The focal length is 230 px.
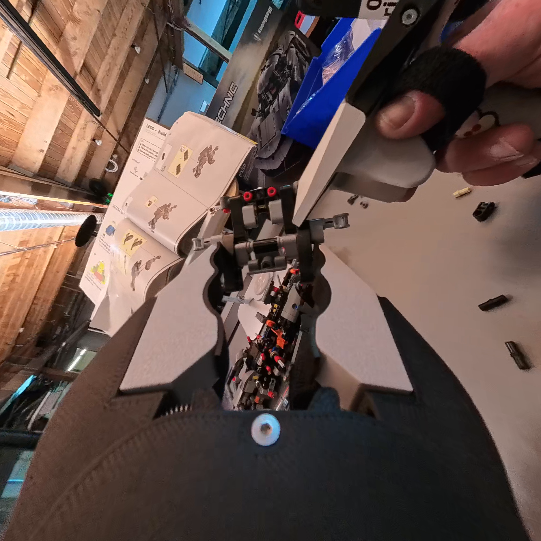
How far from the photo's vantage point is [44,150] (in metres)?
3.46

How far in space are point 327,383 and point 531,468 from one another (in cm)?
15.6

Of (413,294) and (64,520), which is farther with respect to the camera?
(413,294)

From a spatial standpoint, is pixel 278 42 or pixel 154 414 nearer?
pixel 154 414

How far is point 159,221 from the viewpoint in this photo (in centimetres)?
42.2

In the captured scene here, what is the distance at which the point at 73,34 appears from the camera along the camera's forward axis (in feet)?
10.77

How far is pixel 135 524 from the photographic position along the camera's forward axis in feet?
0.12

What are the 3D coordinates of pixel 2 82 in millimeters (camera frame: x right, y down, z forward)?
(-3246, -2270, 2736)

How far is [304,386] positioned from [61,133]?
5988 mm

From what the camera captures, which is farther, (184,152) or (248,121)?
(248,121)

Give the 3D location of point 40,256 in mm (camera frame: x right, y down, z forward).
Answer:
(-4827, -292, 4788)

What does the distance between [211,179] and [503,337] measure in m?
0.43

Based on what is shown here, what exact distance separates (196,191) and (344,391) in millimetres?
435

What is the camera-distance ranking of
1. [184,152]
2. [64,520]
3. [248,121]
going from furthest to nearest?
[248,121] → [184,152] → [64,520]

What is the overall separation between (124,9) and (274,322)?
6.87 metres

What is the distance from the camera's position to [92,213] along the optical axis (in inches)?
193.56

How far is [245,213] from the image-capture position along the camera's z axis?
0.485 feet

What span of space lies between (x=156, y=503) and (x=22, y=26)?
156.95 inches

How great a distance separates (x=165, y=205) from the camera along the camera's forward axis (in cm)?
43.3

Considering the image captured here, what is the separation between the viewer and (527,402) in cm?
13.9

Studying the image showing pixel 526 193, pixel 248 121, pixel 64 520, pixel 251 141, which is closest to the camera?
pixel 64 520

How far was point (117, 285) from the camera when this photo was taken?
487mm

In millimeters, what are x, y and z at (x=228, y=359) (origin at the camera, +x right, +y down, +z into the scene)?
(-99, 205, 537)
